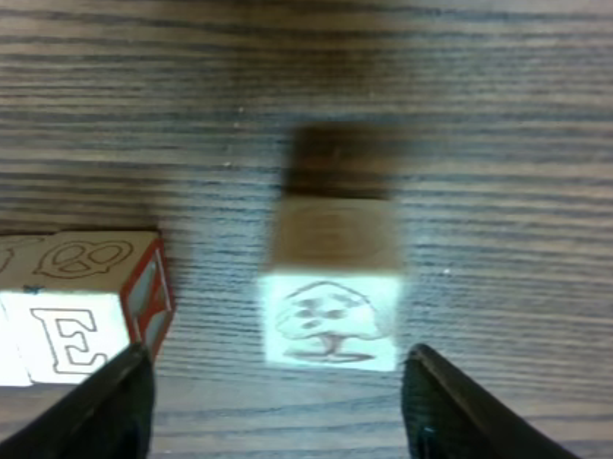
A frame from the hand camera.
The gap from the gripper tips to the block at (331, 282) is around 2.1cm.
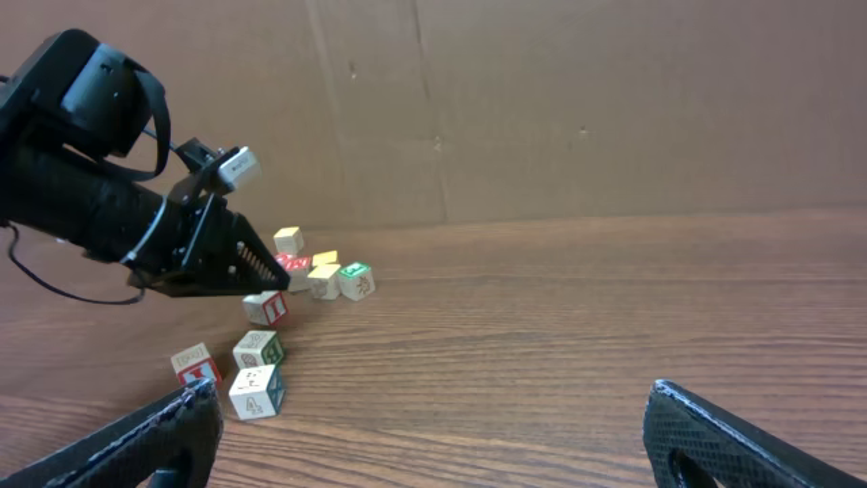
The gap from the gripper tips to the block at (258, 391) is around 29.4cm.
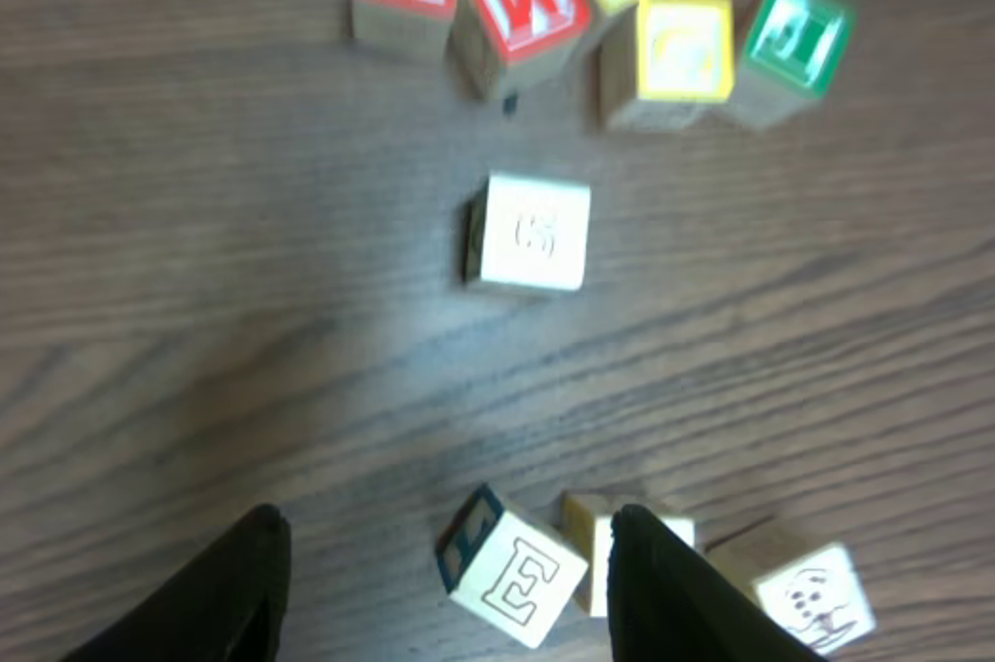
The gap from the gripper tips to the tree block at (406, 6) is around 14.8cm.
